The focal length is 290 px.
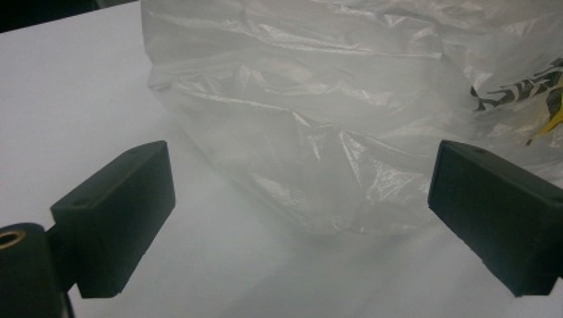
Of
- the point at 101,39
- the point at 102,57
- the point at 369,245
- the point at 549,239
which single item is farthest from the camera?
the point at 101,39

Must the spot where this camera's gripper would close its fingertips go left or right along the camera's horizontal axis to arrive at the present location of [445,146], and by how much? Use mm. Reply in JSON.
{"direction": "right", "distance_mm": 37}

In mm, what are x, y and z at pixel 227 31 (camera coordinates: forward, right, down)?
(129, -24, -58)

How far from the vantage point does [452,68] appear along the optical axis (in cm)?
13.3

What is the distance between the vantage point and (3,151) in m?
0.19

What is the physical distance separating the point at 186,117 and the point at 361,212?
0.10 metres

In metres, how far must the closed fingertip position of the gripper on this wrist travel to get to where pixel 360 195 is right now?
0.02

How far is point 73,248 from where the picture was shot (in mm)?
62

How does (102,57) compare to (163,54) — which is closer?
(163,54)

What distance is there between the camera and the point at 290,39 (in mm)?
124

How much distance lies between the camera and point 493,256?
0.07m

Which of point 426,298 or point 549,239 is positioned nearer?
point 549,239

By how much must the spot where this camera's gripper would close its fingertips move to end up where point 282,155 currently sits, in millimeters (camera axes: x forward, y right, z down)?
(26, -10, -4)

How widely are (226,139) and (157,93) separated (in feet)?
0.17

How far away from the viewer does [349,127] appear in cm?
14.2

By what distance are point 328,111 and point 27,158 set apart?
0.20m

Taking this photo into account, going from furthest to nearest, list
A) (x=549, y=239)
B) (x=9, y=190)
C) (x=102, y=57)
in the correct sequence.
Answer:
1. (x=102, y=57)
2. (x=9, y=190)
3. (x=549, y=239)

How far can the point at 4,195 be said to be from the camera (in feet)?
0.54

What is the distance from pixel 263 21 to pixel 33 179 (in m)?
0.17

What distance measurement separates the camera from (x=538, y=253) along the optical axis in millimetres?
61

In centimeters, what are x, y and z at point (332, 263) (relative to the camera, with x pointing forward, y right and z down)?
(13.5, 2.4, 4.9)

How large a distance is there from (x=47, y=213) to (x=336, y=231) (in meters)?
0.16

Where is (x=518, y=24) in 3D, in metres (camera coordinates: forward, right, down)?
(0.233, 0.193, -0.110)

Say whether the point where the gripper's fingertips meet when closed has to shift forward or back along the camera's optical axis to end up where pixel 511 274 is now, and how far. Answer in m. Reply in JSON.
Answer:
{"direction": "back", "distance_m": 0.045}

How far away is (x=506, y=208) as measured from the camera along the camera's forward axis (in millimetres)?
66

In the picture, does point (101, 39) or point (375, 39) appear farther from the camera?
point (101, 39)

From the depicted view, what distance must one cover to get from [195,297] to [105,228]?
0.08m
